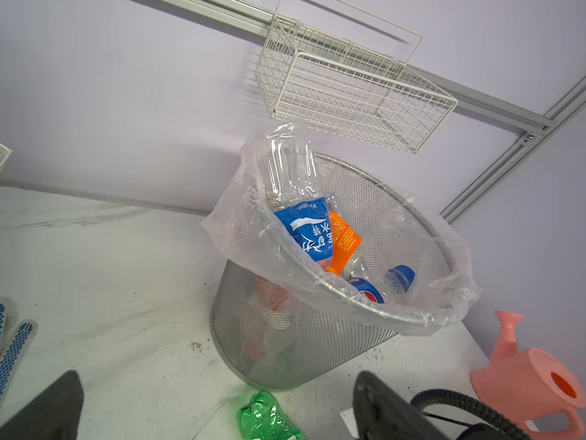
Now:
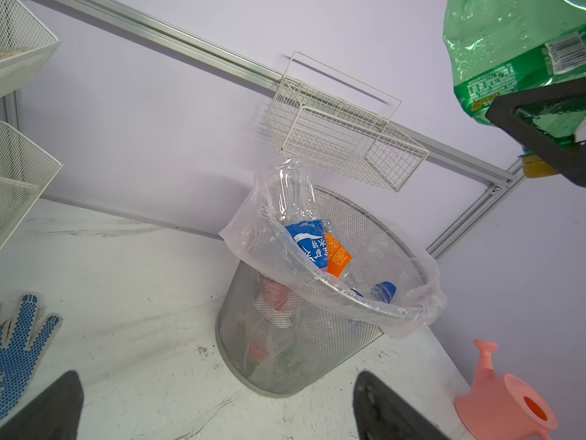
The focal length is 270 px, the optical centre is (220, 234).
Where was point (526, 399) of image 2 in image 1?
[552, 375]
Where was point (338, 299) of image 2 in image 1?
[346, 306]
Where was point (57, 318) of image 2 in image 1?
[30, 326]
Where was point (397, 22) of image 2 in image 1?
out of view
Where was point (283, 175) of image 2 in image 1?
[275, 145]
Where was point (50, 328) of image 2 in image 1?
[23, 338]
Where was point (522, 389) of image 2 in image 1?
[549, 364]
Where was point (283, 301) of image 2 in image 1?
[280, 301]
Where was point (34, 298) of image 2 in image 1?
[1, 307]
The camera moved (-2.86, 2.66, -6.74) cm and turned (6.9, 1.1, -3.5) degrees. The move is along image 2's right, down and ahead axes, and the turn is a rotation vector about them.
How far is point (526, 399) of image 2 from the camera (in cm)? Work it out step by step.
In image 1: (552, 375)
Lens distortion: small, but non-square pixels can throw off triangulation
Depth by eye ~ 53.1 cm
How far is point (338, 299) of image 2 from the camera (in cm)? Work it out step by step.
In image 1: (346, 306)
Lens distortion: small
With the camera's turn undone = (346, 306) rotated by (-6.9, -1.1, 3.5) degrees = (339, 349)
Parallax in y = 349 - 299 = 50 px
Pixels from centre = 349 - 234 = 115 px
Depth = (focal length * move down - pixels from centre * move ahead) / parallax = (270 * 2.66 - 115 * (-6.74)) / 50 = (718.2 - (-775.1)) / 50 = 1493.3 / 50 = 29.9 cm
